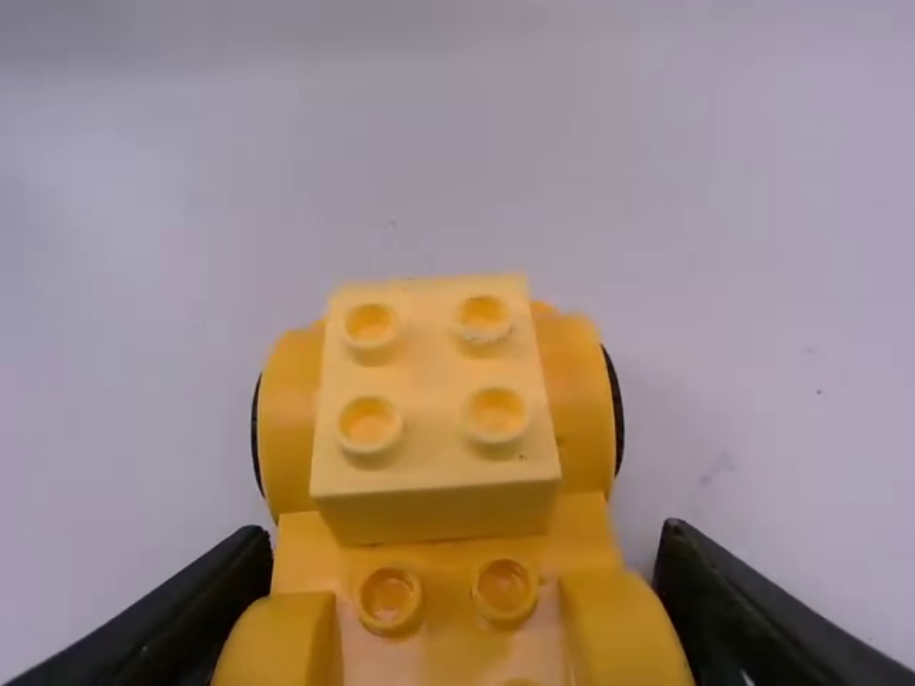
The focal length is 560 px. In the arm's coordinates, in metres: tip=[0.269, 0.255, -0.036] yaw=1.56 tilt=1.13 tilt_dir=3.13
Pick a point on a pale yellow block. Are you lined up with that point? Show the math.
Pale yellow block: pixel (436, 480)
Spot straight below the gripper: (463, 555)
Error right in the image ≈ -0.003 m
Error up in the image ≈ -0.001 m
Image right, in the arm's axes = (cos(yaw), sin(yaw)) = (cos(1.56), sin(1.56)) = (0.011, 1.000)
Image up, in the arm's axes = (-sin(yaw), cos(yaw)) = (-1.000, 0.011)
Move = error right × image right + error up × image up = -0.003 × (0.011, 1.000) + (-0.001) × (-1.000, 0.011) = (0.001, -0.003) m
Target = tip + move = (0.269, 0.255) + (0.001, -0.003) = (0.270, 0.252) m
Distance to move = √(0.001² + (-0.003)²) = 0.003 m
Lined up (within 0.02 m)? 0.003 < 0.02, so yes
